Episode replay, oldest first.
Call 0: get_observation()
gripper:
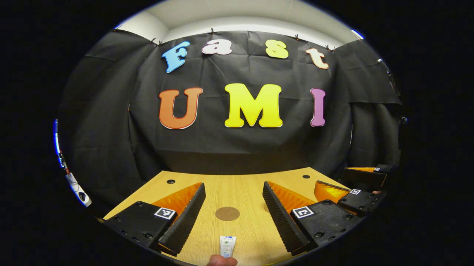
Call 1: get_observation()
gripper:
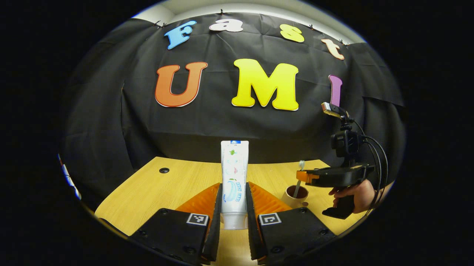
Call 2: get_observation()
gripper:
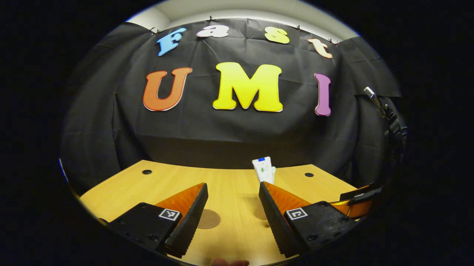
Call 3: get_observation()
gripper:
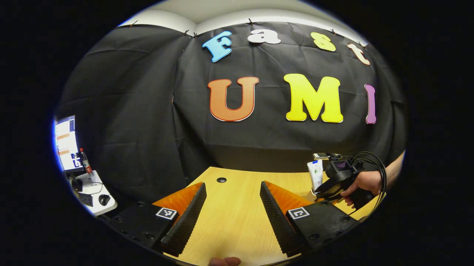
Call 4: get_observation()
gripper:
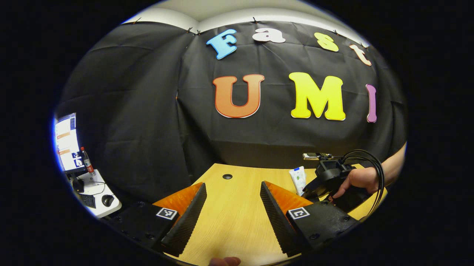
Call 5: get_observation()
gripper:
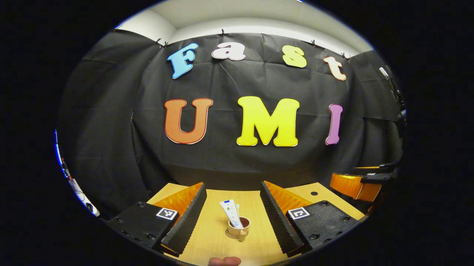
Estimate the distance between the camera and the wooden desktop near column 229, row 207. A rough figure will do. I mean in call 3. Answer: Around 34cm.
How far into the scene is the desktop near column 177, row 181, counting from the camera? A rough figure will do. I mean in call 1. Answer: Looks like 38cm.
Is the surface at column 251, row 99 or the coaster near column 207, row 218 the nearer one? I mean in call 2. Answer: The coaster near column 207, row 218, by the look of it.
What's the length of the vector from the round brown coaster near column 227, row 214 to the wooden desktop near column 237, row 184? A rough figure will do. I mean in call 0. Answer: About 22cm.
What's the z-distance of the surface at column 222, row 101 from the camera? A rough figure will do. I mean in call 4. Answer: Roughly 65cm.
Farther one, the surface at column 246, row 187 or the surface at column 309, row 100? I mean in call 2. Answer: I'd go with the surface at column 309, row 100.
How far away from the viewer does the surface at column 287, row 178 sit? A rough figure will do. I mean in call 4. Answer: About 50cm from the camera.
